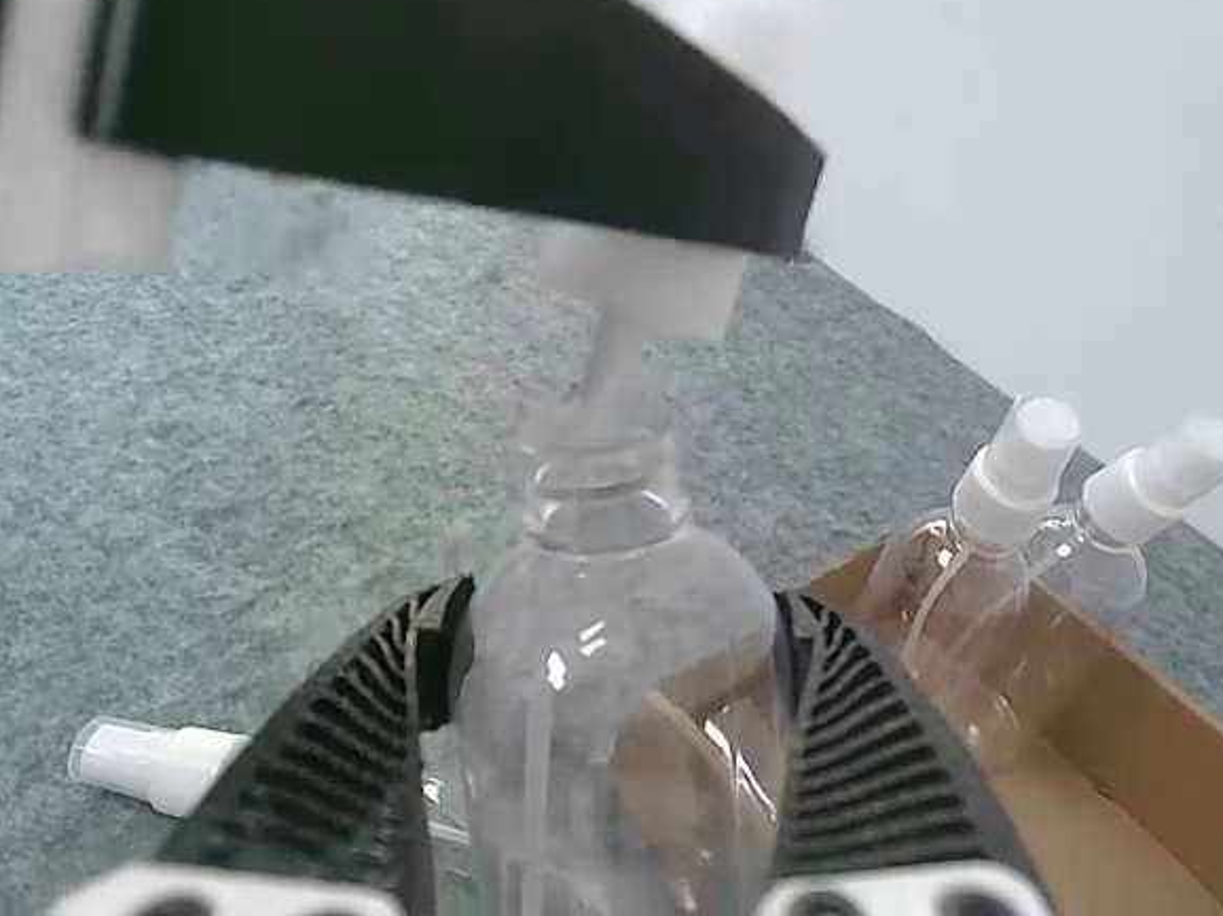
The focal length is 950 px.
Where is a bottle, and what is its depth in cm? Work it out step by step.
Position in the image: (625, 716)
Edge pixels: (467, 648), (776, 645)
Apparent span = sqrt((776 - 467)^2 + (648 - 645)^2) = 309 px
Physical span: about 3.8 cm
Depth = focal length * physical span / apparent span = 950 * 3.8 / 309 = 11.7 cm
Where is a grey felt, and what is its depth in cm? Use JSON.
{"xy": [221, 460], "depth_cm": 37.0}
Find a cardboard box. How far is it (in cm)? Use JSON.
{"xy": [1145, 811], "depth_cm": 31.9}
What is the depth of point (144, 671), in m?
0.290
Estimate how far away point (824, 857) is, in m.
0.082
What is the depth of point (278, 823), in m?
0.083
